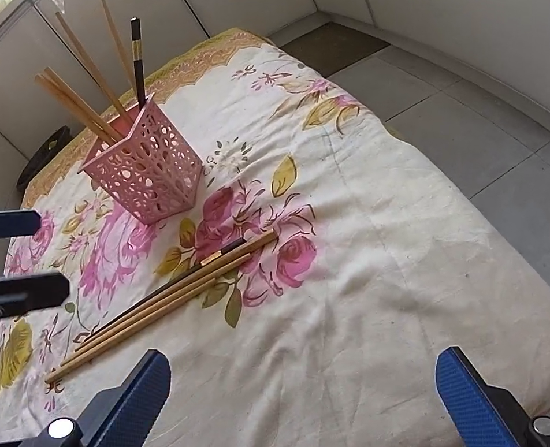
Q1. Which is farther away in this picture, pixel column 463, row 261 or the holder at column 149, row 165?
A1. That's the holder at column 149, row 165.

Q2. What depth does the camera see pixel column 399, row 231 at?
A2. I'd estimate 8.8 in.

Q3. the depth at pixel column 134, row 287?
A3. Roughly 12.6 in from the viewpoint.

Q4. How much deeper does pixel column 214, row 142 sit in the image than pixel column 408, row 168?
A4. 6.1 in more distance.

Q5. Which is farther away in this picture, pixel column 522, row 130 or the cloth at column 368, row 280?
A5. Pixel column 522, row 130.

